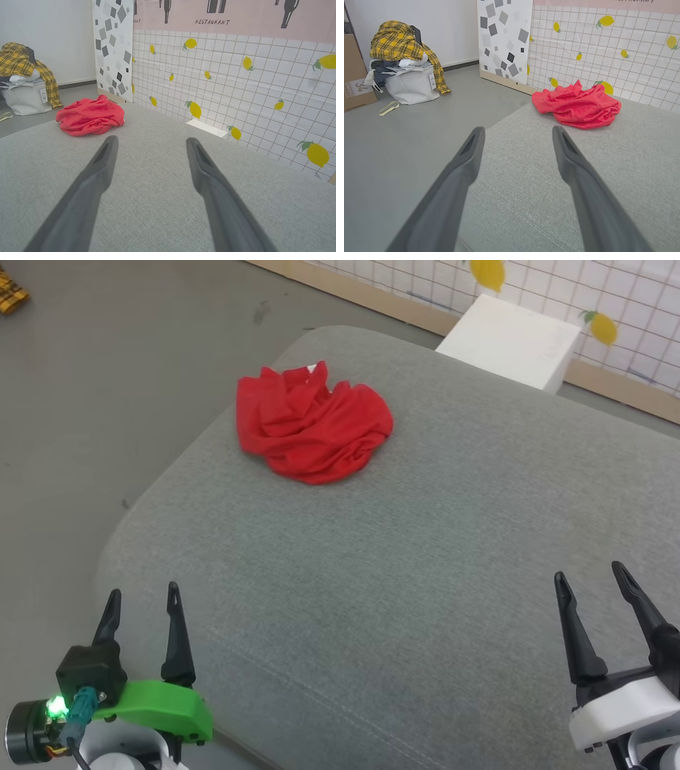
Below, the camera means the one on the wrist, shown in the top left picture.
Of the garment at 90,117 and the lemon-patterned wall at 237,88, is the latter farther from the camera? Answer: yep
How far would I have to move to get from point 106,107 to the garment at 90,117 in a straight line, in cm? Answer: approximately 5.3 centimetres
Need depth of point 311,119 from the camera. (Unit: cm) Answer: approximately 74.7 centimetres
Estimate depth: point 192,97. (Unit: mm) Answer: approximately 1051 millimetres
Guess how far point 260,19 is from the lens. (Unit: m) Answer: approximately 0.746 metres
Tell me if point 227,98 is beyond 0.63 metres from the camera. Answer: yep
